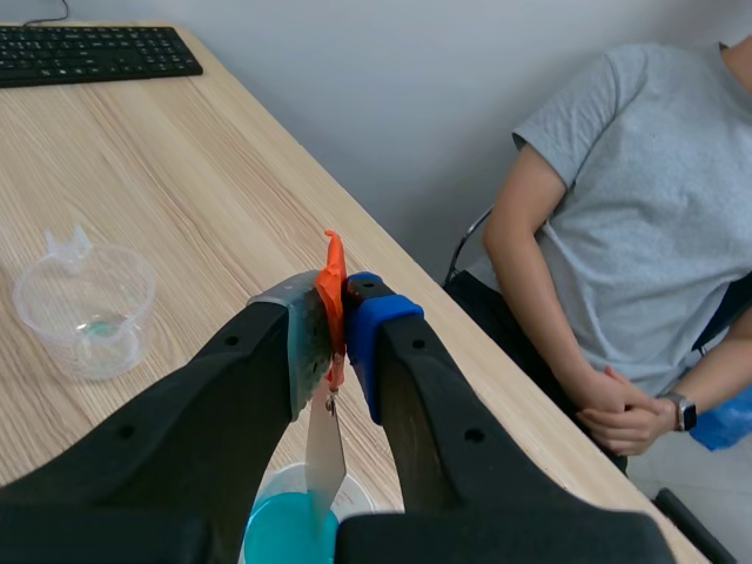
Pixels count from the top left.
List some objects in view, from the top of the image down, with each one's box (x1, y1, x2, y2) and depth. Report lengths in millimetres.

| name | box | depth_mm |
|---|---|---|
| black keyboard | [0, 27, 203, 88] | 588 |
| clear plastic cup | [13, 226, 155, 380] | 422 |
| smartwatch | [659, 391, 697, 431] | 744 |
| cup with blue liquid | [240, 463, 374, 564] | 346 |
| clear plastic cup | [239, 463, 375, 564] | 340 |

